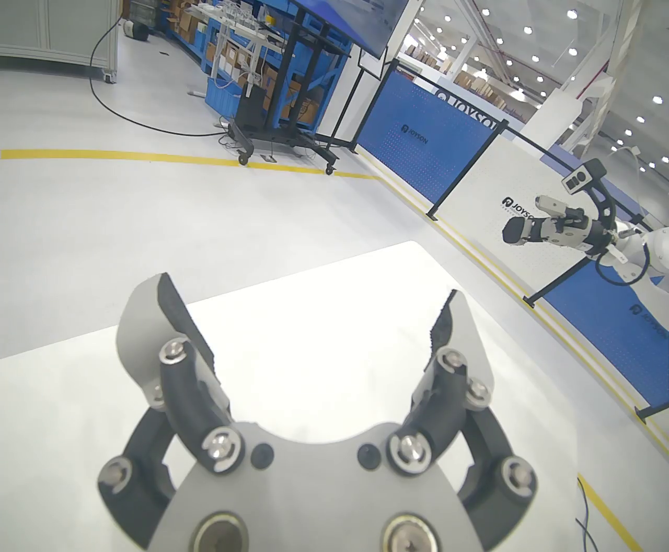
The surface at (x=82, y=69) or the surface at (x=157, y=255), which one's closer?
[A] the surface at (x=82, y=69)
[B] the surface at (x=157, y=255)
[B]
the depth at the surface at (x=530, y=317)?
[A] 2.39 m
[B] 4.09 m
[A]
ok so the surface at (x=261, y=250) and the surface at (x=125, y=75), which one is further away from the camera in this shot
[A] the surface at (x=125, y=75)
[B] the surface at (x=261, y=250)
[A]
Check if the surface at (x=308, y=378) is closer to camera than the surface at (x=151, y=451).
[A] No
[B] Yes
[A]
